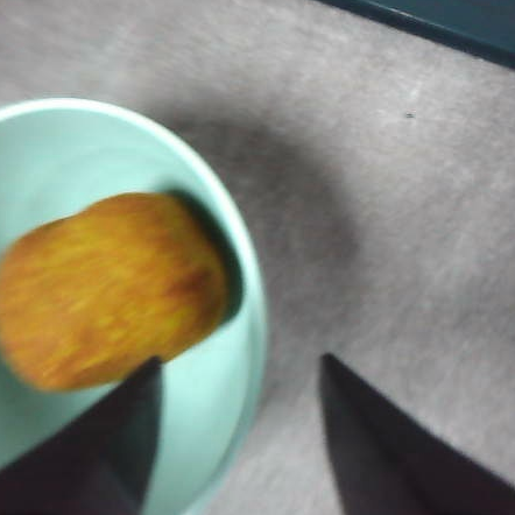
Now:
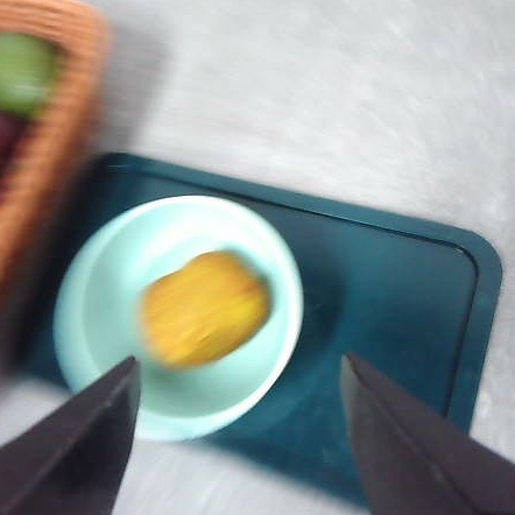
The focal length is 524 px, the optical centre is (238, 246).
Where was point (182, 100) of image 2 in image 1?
out of view
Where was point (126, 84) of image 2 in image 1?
out of view
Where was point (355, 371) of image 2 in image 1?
on the gripper
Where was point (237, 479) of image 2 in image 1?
[470, 75]
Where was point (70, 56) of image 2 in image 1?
out of view
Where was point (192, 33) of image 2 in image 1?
out of view
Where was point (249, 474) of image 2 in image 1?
[496, 68]
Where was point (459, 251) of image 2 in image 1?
out of view
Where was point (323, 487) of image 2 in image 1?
out of view
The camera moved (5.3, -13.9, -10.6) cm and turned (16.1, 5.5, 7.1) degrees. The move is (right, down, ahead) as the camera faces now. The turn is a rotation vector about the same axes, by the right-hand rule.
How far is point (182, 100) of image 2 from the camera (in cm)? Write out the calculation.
In image 1: out of view, so can't triangulate
Estimated depth ≈ 37.4 cm
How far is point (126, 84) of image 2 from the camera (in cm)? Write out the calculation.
In image 1: out of view, so can't triangulate
Estimated depth ≈ 38.7 cm
